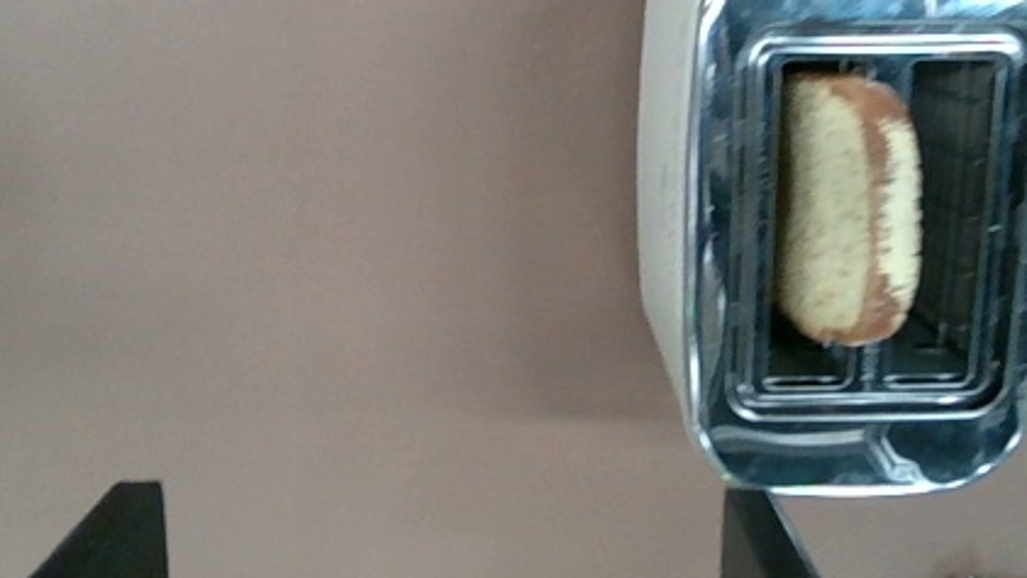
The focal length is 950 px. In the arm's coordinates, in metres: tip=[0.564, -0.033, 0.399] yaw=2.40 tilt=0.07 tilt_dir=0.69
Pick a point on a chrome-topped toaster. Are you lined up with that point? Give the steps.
Chrome-topped toaster: at (706, 189)
Where the gripper would land: (497, 139)
Gap right in the picture ≈ 0.087 m
Gap up in the picture ≈ 0.008 m (measured in the arm's xy plane; from this camera angle, the point appears below the landing spot)
Picture right, in the arm's axes = (cos(yaw), sin(yaw)) = (cos(2.40), sin(2.40)) = (-0.737, 0.675)
Picture up, in the arm's axes = (-sin(yaw), cos(yaw)) = (-0.675, -0.737)
Move = gap right × picture right + gap up × picture up = 0.087 × (-0.737, 0.675) + 0.008 × (-0.675, -0.737) = (-0.070, 0.053) m
Target = tip + move = (0.564, -0.033) + (-0.070, 0.053) = (0.494, 0.020) m
Distance to move = √((-0.070)² + 0.053²) = 0.088 m
Lined up (within 0.02 m)? 0.088 ≥ 0.02, so no
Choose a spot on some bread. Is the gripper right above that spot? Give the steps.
Bread: at (852, 206)
Where the gripper would land: (497, 139)
Gap right in the picture ≈ 0.134 m
Gap up in the picture ≈ 0.009 m (measured in the arm's xy plane; from this camera angle, the point appears below the landing spot)
Picture right, in the arm's axes = (cos(yaw), sin(yaw)) = (cos(2.40), sin(2.40)) = (-0.737, 0.675)
Picture up, in the arm's axes = (-sin(yaw), cos(yaw)) = (-0.675, -0.737)
Move = gap right × picture right + gap up × picture up = 0.134 × (-0.737, 0.675) + 0.009 × (-0.675, -0.737) = (-0.105, 0.084) m
Target = tip + move = (0.564, -0.033) + (-0.105, 0.084) = (0.459, 0.051) m
Distance to move = √((-0.105)² + 0.084²) = 0.134 m
Lined up (within 0.02 m)? 0.134 ≥ 0.02, so no
